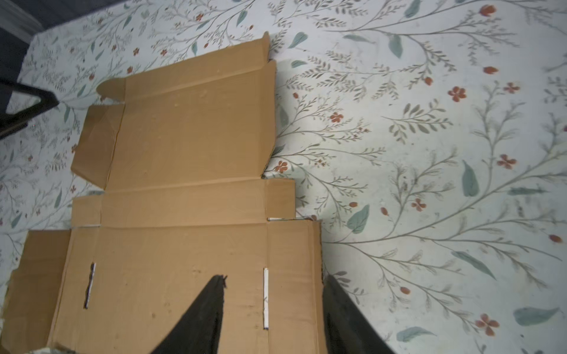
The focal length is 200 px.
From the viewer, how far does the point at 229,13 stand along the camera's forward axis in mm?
348

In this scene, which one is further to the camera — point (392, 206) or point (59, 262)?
point (59, 262)

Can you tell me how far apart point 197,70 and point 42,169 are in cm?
36.6

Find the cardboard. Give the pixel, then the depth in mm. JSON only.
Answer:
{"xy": [184, 153], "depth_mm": 302}

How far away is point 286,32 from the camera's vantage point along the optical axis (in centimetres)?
30.3

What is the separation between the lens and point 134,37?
40.9cm

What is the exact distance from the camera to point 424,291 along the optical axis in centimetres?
18.6

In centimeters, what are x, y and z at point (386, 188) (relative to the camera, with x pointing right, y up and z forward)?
(12.3, -1.6, 21.6)

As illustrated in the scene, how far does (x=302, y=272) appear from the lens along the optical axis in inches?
8.59

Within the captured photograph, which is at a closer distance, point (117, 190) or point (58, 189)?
point (117, 190)

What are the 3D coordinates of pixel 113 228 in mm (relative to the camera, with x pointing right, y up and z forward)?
(-247, -82, 307)

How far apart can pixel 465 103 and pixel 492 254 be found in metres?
0.142

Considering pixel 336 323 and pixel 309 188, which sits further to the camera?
pixel 309 188

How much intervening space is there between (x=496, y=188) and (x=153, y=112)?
18.08 inches

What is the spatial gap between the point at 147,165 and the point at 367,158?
321 mm

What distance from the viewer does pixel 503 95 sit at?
0.673ft

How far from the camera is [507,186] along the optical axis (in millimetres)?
187

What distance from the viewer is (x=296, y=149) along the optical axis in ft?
0.838
